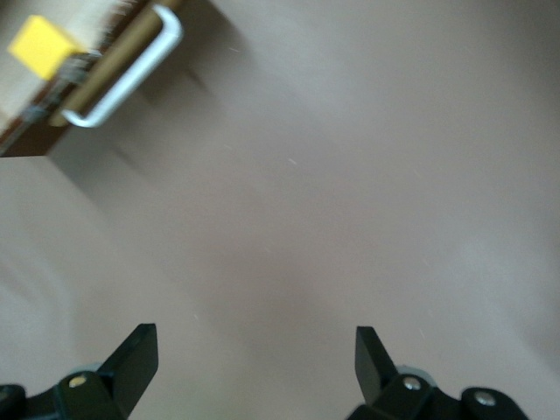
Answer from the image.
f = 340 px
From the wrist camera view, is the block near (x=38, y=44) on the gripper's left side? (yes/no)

yes

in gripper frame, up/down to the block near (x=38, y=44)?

Shift 21.4cm up to line up.

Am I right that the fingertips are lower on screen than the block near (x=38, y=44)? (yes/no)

Yes.

